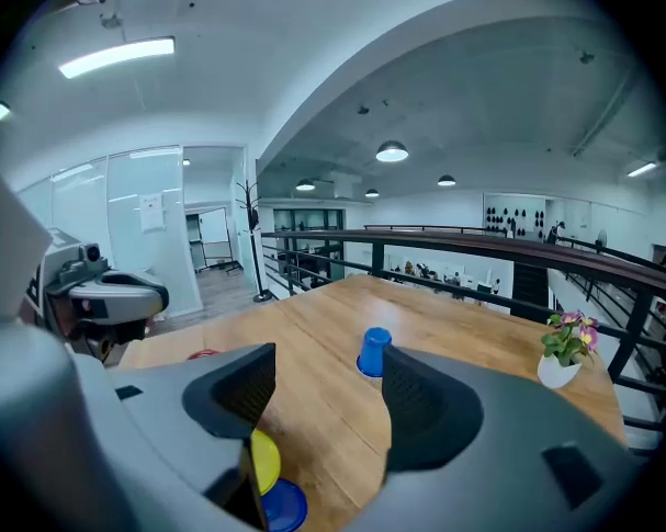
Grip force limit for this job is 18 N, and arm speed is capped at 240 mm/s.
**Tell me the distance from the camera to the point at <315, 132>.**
3.19 meters

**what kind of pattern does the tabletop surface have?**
Wood grain

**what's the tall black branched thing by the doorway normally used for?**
Hanging coats and hats

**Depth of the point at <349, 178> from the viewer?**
5.21 meters

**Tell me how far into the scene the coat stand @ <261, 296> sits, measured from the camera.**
2.38 meters

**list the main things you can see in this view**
A wooden table with a blue cup, yellow and blue round dishes and a potted flower, plus gripper jaws, a dark railing, a coat stand, glass partitions and ceiling lights.

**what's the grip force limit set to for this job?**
The grip force limit is 18 N.

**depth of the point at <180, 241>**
1.70 meters

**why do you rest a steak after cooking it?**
So it keeps its juices

